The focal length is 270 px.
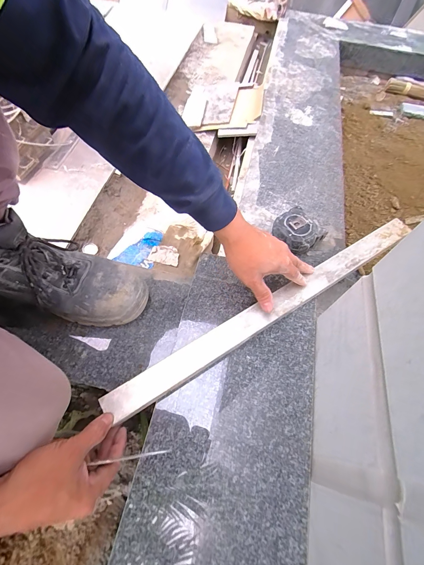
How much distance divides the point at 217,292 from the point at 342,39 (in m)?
1.31

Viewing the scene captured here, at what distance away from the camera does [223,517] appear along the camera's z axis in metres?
0.31

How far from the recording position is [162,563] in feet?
0.96

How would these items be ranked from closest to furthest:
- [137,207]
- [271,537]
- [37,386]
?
1. [37,386]
2. [271,537]
3. [137,207]

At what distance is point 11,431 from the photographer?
0.822ft

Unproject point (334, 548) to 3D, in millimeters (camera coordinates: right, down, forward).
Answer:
(120, 259, 262)

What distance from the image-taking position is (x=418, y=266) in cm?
23.0

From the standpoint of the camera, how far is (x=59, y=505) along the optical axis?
25.3 cm

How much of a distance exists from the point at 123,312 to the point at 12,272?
152mm

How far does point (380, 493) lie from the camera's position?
0.734 feet

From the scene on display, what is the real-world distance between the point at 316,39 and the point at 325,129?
611 millimetres

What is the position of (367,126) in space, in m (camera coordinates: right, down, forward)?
(0.582, -0.585, 1.009)

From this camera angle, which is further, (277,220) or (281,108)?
(281,108)

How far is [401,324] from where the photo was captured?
23.8 cm

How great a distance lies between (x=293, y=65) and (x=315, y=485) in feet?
3.88

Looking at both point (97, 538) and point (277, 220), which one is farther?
point (277, 220)

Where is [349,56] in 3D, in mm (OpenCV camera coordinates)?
(577, -948, 1132)

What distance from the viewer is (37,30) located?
7.16 inches

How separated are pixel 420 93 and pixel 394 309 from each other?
4.404 feet

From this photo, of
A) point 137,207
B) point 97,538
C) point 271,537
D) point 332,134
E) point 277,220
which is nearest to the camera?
point 271,537

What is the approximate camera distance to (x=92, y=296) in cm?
38.8

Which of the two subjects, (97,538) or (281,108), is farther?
(281,108)

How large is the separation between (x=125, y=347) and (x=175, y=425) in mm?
139
